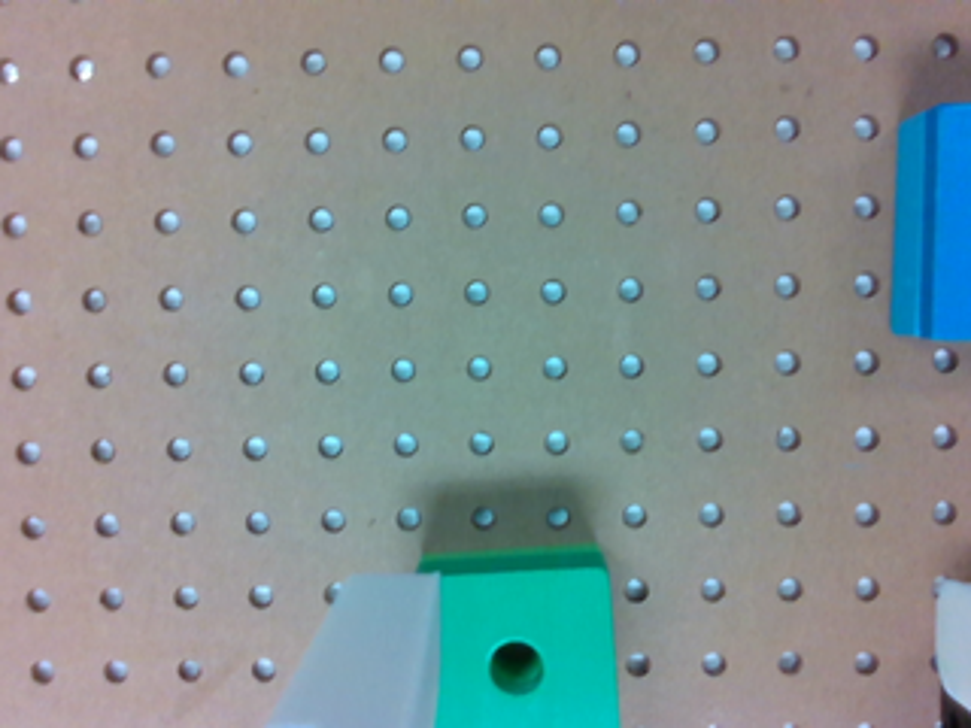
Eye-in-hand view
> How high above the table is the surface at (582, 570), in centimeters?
2.9 centimetres
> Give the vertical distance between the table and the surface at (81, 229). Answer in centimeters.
0.0 centimetres
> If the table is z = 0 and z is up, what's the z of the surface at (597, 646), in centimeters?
3.0 centimetres
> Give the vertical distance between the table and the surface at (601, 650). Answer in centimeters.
3.0 centimetres
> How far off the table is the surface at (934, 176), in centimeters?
2.3 centimetres
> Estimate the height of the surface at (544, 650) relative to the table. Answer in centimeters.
3.0 centimetres
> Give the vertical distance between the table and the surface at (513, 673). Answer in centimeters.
1.7 centimetres
